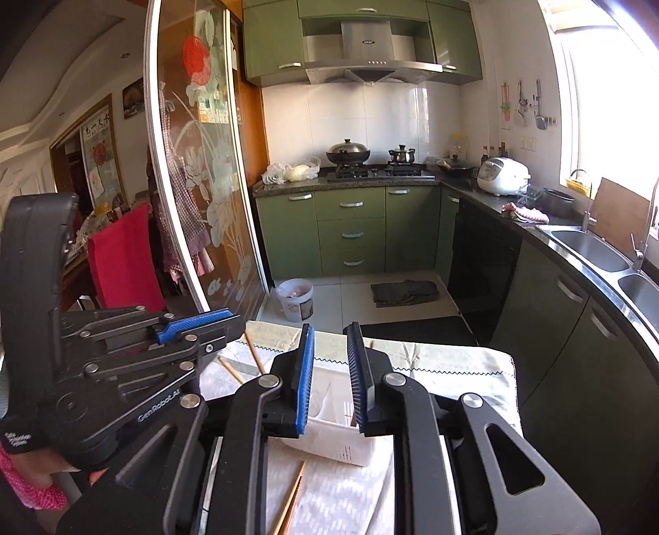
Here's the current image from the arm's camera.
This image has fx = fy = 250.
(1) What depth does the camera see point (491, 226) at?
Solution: about 0.99 m
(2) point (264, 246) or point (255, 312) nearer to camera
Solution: point (255, 312)
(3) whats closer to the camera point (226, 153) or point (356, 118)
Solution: point (226, 153)
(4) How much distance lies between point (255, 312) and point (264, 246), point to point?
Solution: about 0.53 m
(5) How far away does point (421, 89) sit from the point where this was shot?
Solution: about 1.65 m
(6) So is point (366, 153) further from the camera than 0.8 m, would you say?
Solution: yes
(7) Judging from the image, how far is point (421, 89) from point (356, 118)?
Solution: about 0.66 m
